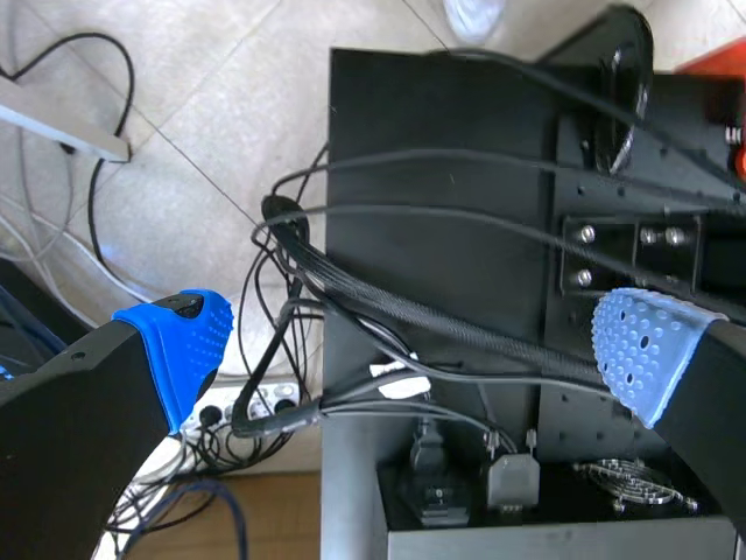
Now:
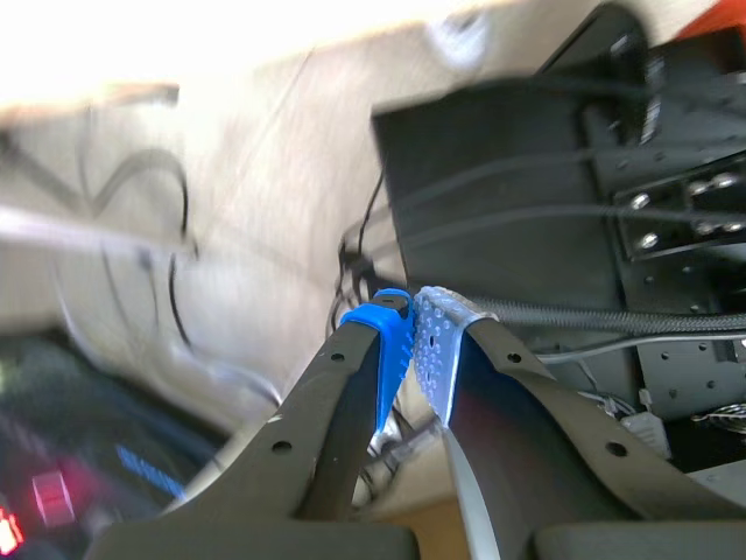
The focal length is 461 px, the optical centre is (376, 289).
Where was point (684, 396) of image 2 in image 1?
[572, 440]
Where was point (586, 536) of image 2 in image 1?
on the gripper
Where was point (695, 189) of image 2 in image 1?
[645, 236]
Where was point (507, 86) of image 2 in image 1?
[489, 67]
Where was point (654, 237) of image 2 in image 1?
[589, 275]
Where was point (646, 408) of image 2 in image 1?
[528, 450]
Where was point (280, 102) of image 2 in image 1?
[262, 17]
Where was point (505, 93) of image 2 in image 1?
[484, 74]
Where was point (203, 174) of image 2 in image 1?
[157, 72]
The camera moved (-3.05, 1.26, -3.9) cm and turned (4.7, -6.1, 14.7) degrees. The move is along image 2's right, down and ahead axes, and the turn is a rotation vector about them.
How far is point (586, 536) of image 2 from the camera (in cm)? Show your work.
In image 1: it moves with the camera, so can't triangulate
Depth by eye ≈ 4.4 cm
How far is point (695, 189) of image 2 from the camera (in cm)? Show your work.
In image 1: (645, 236)
Lens distortion: small
Without the rotation = (645, 236) rotated by (-4.7, 6.1, -14.7) degrees = (692, 195)
Shift in y = 195 - 189 = 6 px, too small to triangulate
Depth by eye ≈ 33.0 cm
